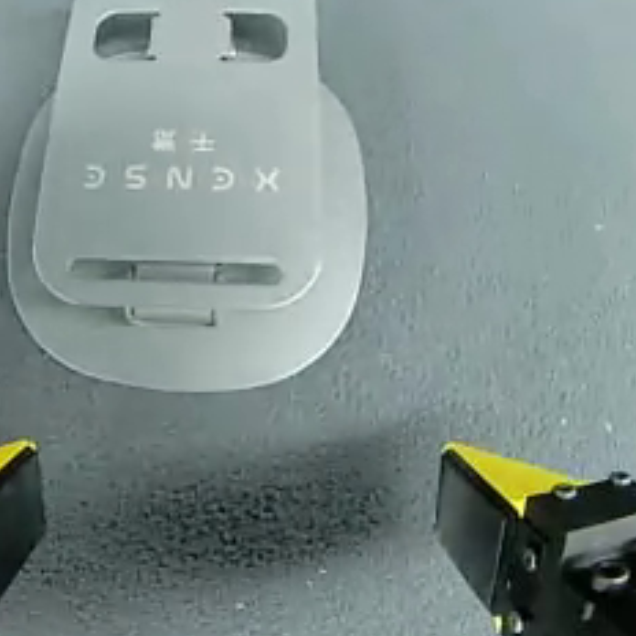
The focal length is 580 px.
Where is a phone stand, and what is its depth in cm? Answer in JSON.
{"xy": [182, 190], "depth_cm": 11.6}
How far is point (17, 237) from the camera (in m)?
0.130
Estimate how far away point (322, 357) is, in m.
0.124
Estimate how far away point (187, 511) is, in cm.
11.6
